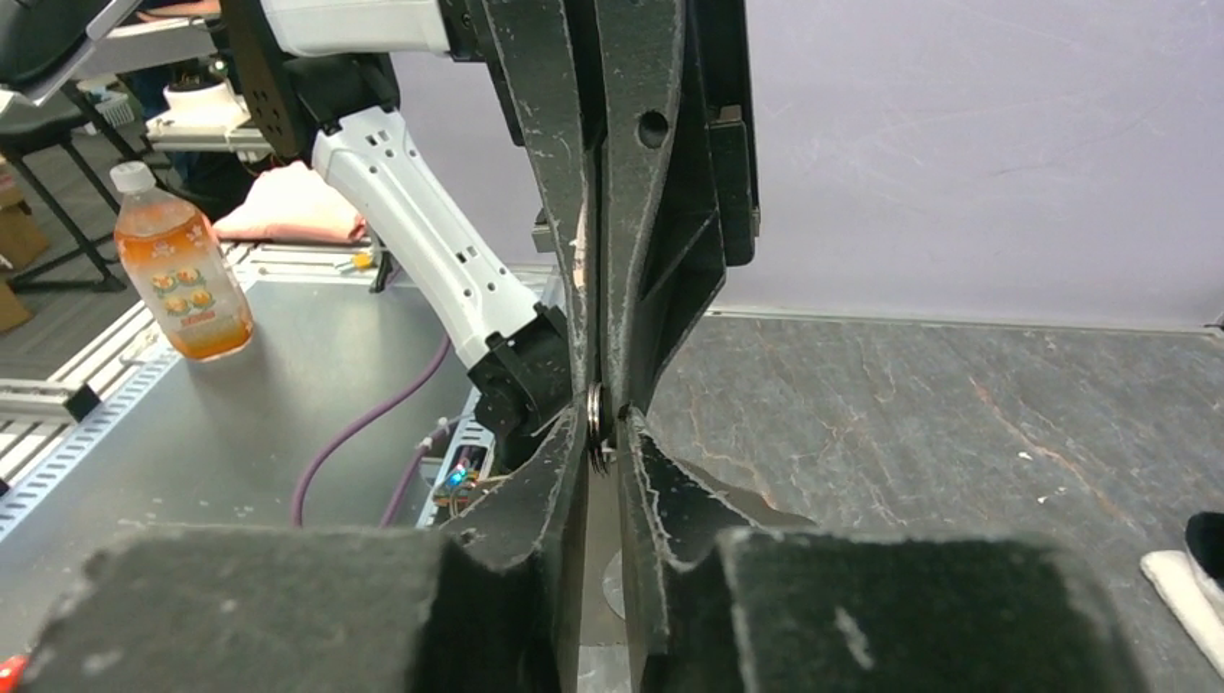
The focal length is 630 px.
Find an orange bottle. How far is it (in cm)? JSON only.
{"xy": [176, 264], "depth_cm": 59.2}
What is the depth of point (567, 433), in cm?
12.7
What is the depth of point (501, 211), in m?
0.755
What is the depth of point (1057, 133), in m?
0.617
